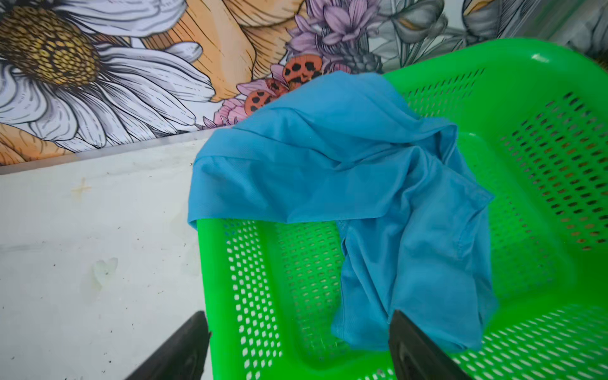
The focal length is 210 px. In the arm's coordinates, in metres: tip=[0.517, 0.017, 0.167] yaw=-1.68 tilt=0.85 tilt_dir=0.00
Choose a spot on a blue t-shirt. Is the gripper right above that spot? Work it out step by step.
Blue t-shirt: pixel (329, 164)
Going straight down, the gripper lands at: (312, 303)
Error right in the image ≈ 0.025 m
Error up in the image ≈ 0.141 m
Image right, in the arm's axes = (cos(yaw), sin(yaw)) = (cos(-1.68), sin(-1.68)) = (-0.109, -0.994)
Image up, in the arm's axes = (-sin(yaw), cos(yaw)) = (0.994, -0.109)
Move = error right × image right + error up × image up = 0.025 × (-0.109, -0.994) + 0.141 × (0.994, -0.109) = (0.137, -0.040) m
Target = tip + move = (0.517, 0.017) + (0.137, -0.040) = (0.654, -0.023) m
Length of the move = √(0.137² + (-0.040)²) = 0.143 m
Lined up (within 0.02 m)? 0.143 ≥ 0.02, so no
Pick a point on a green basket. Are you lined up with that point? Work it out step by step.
Green basket: pixel (542, 164)
Going straight down, the gripper lands at: (312, 303)
Error right in the image ≈ 0.254 m
Error up in the image ≈ 0.130 m
Image right, in the arm's axes = (cos(yaw), sin(yaw)) = (cos(-1.68), sin(-1.68)) = (-0.109, -0.994)
Image up, in the arm's axes = (-sin(yaw), cos(yaw)) = (0.994, -0.109)
Move = error right × image right + error up × image up = 0.254 × (-0.109, -0.994) + 0.130 × (0.994, -0.109) = (0.102, -0.267) m
Target = tip + move = (0.517, 0.017) + (0.102, -0.267) = (0.619, -0.250) m
Length of the move = √(0.102² + (-0.267)²) = 0.286 m
Lined up (within 0.02 m)? 0.286 ≥ 0.02, so no
